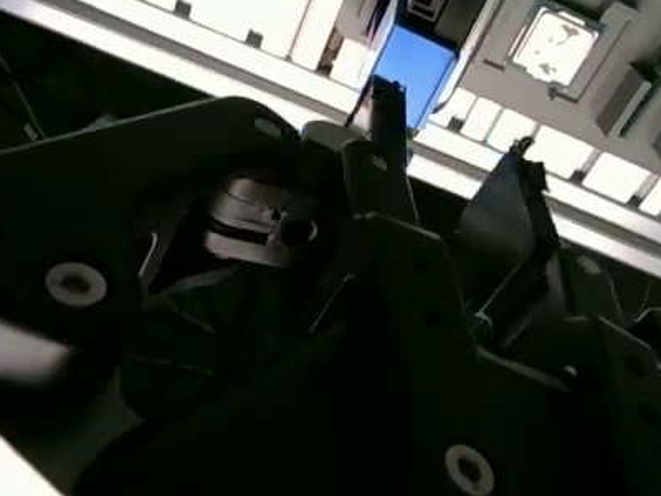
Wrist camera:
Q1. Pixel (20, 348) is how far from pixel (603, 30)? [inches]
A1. about 12.2 inches

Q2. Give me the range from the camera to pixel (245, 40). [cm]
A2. about 34.6 centimetres

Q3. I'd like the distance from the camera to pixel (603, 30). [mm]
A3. about 303 millimetres

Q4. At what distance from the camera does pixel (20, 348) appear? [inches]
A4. about 2.6 inches

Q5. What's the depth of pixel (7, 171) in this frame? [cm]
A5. about 8.0 centimetres

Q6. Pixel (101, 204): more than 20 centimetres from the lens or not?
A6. no

